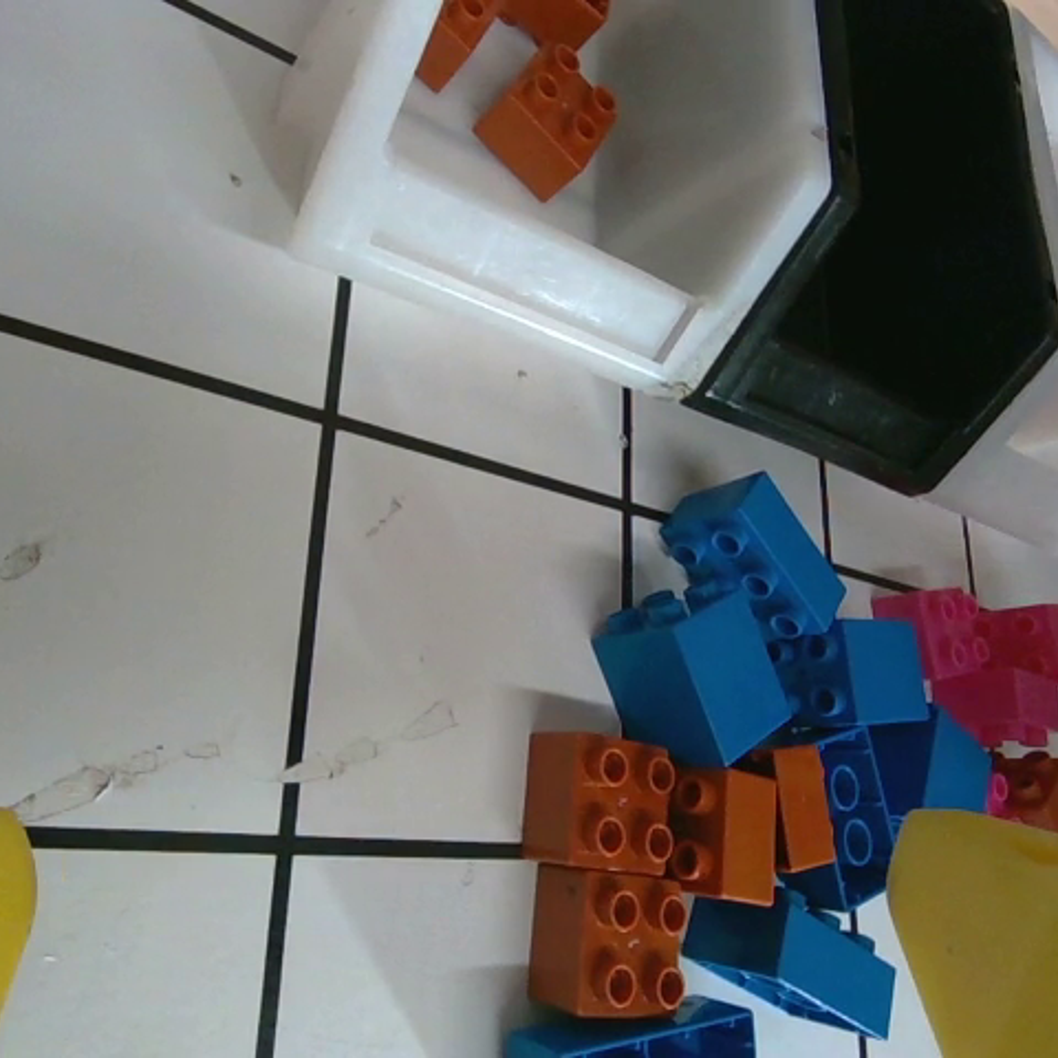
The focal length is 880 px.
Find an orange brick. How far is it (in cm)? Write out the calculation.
Pixel: (805, 821)
Edge pixels: (777, 748), (811, 866)
Apparent span = sqrt((811 - 777)^2 + (866 - 748)^2) = 123 px
Actual span ≈ 3.2 cm
Depth = focal length * actual span / apparent span = 880 * 3.2 / 123 = 22.9 cm
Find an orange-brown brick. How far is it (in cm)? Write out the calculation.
Pixel: (549, 122)
Edge pixels: (506, 164), (589, 81)
Apparent span = sqrt((589 - 506)^2 + (164 - 81)^2) = 117 px
Actual span ≈ 3.6 cm
Depth = focal length * actual span / apparent span = 880 * 3.6 / 117 = 27.1 cm
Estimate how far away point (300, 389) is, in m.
0.21
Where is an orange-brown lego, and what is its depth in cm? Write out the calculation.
Pixel: (609, 931)
Edge pixels: (531, 937), (678, 950)
Apparent span = sqrt((678 - 531)^2 + (950 - 937)^2) = 148 px
Actual span ≈ 3.6 cm
Depth = focal length * actual span / apparent span = 880 * 3.6 / 148 = 21.4 cm
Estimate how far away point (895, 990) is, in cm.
28.6
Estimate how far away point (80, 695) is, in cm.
17.2
